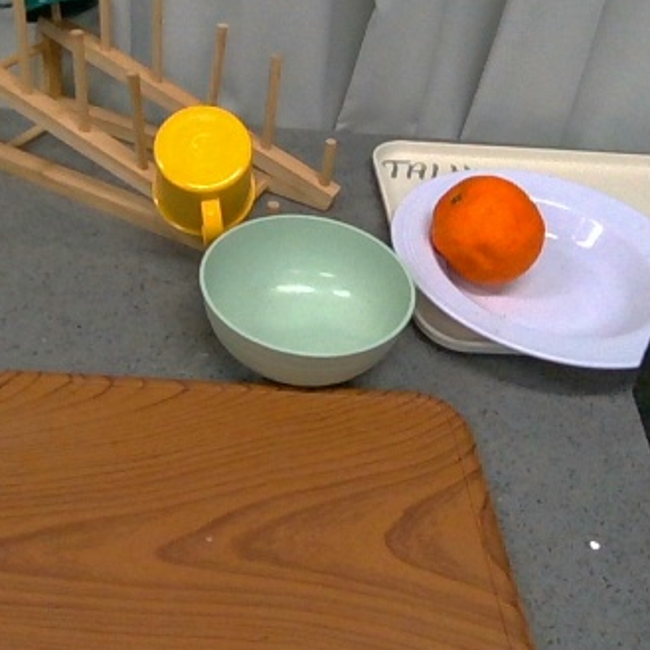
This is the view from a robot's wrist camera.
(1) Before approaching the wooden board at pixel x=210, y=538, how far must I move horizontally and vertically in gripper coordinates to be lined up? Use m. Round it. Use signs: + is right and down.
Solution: (-0.02, 0.27)
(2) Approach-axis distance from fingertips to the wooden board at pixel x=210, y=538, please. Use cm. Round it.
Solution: 18
